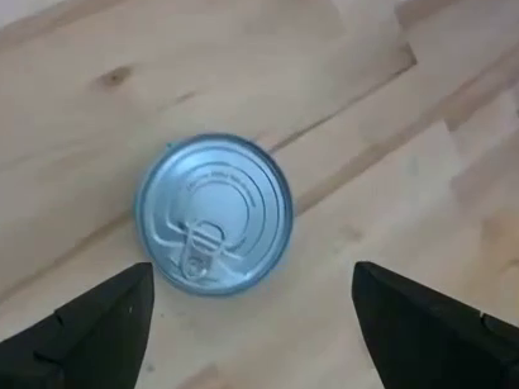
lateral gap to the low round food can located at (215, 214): left 0.013m
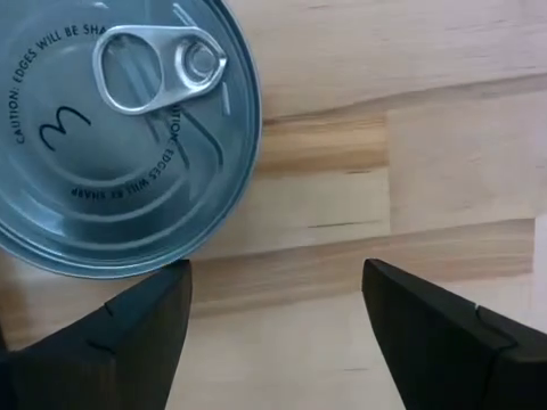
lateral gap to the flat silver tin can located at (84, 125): left 0.051m
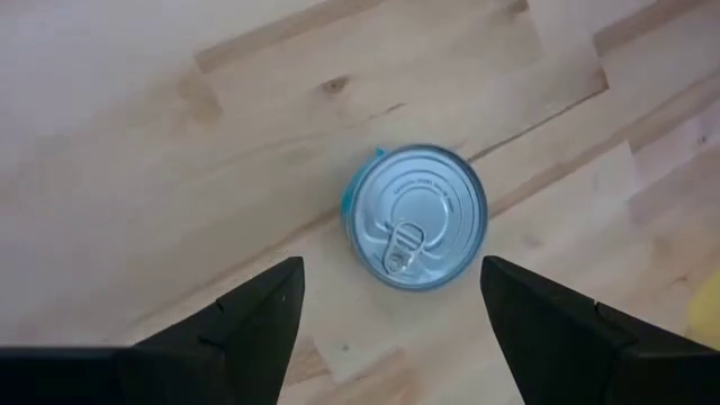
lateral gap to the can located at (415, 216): right 0.020m
